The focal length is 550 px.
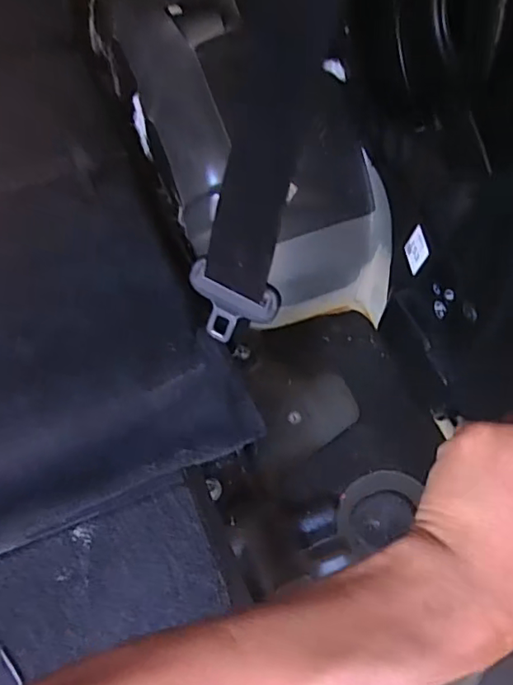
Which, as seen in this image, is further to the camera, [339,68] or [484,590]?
[339,68]

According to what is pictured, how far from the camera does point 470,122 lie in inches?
15.66

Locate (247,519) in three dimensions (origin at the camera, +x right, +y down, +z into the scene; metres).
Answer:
(-0.010, 0.190, 0.590)

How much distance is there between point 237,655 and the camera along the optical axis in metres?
0.20

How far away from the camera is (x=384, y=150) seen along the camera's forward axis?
20.14 inches

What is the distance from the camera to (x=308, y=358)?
696 mm

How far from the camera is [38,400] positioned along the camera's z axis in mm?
508

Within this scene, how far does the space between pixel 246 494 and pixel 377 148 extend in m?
0.38

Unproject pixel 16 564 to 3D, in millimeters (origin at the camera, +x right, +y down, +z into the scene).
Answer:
(-198, 184, 455)

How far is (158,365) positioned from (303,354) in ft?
0.75

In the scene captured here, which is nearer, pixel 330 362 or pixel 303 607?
pixel 303 607

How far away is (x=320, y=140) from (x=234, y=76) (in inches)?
4.70

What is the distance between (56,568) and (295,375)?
13.56 inches

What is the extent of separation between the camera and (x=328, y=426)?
0.65 m

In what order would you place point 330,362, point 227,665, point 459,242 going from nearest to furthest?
point 227,665, point 459,242, point 330,362

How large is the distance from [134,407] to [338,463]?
0.25 metres

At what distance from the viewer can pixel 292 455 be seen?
0.63 meters

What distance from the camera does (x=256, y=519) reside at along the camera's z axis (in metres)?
0.59

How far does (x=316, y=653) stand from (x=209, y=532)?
11.21 inches

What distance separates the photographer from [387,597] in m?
0.22

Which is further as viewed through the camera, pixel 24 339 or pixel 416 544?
pixel 24 339

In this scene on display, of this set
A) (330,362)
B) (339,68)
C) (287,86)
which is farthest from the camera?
(330,362)

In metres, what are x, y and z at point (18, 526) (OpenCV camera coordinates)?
(-0.203, 0.158, 0.470)
